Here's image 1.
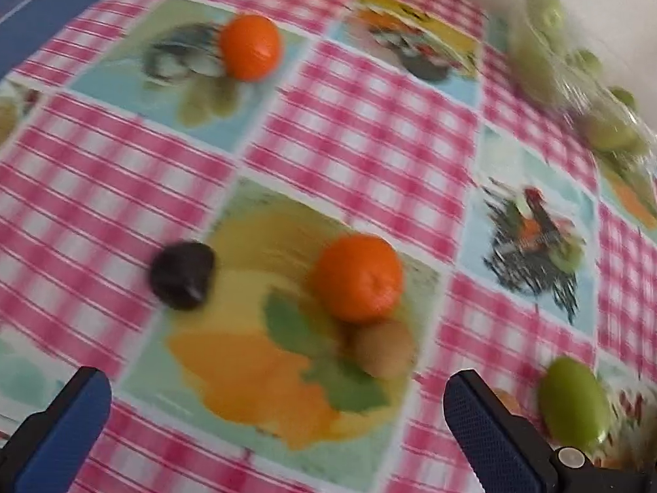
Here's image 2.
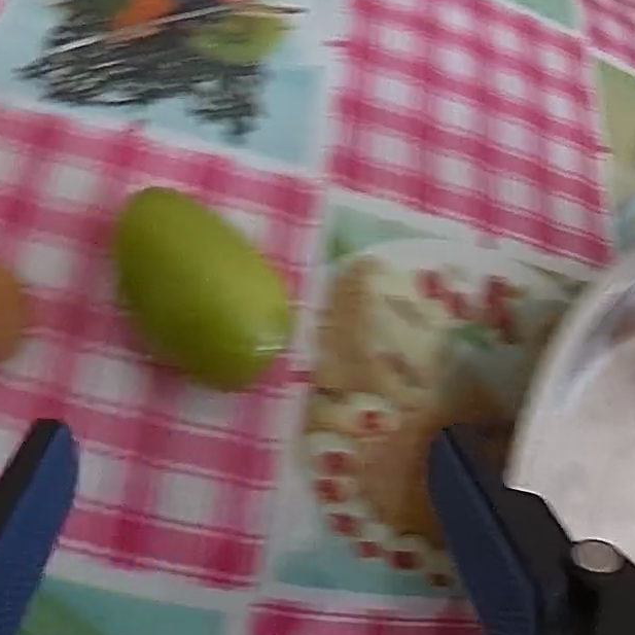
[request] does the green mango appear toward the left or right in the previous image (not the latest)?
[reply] Right.
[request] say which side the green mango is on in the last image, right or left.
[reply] Left.
